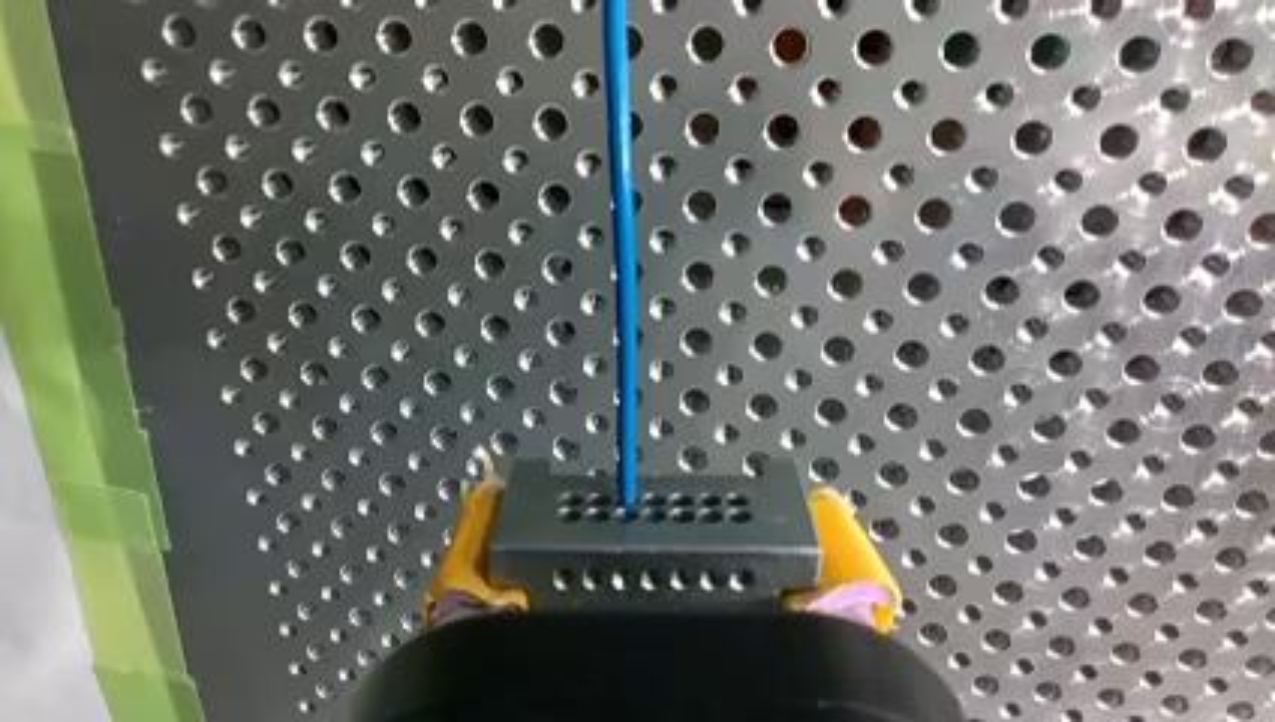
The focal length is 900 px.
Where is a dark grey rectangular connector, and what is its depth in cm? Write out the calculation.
Location: (714, 546)
Edge pixels: (494, 533), (816, 533)
Apparent size = 816 - 494 = 322 px
True size ≈ 4.0 cm
Depth = focal length × true size / apparent size = 900 × 4.0 / 322 = 11.2 cm
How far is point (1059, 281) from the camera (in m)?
0.238
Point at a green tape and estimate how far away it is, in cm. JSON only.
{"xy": [58, 317], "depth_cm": 29.0}
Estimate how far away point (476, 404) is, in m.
0.283
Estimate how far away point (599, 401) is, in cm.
27.6
